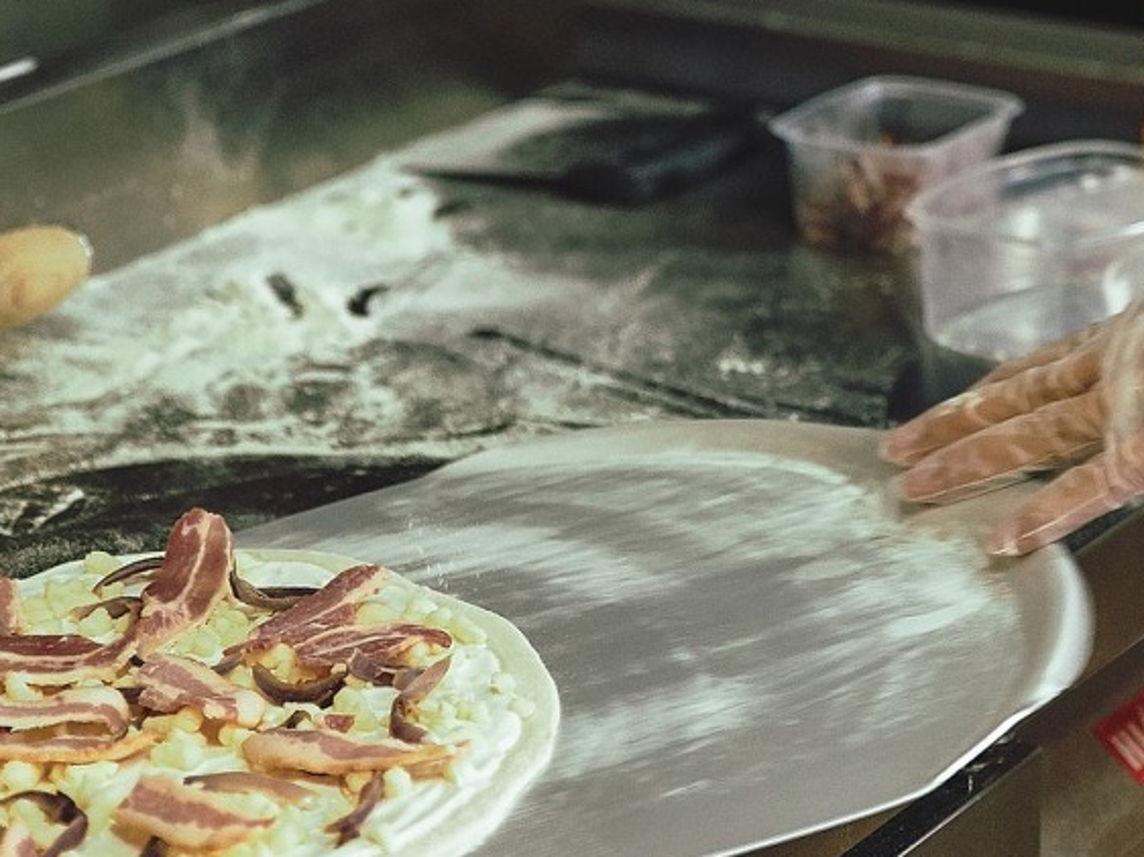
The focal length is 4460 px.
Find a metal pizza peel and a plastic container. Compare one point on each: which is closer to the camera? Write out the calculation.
Metal pizza peel: at (709, 644), depth ≈ 149.4 cm
Plastic container: at (1049, 247), depth ≈ 172.9 cm
Comparison: 149.4 < 172.9
Closer: metal pizza peel
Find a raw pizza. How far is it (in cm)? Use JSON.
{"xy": [74, 756], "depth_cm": 140.0}
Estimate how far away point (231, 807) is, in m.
1.363
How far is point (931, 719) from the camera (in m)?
1.442
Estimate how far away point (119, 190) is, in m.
1.828
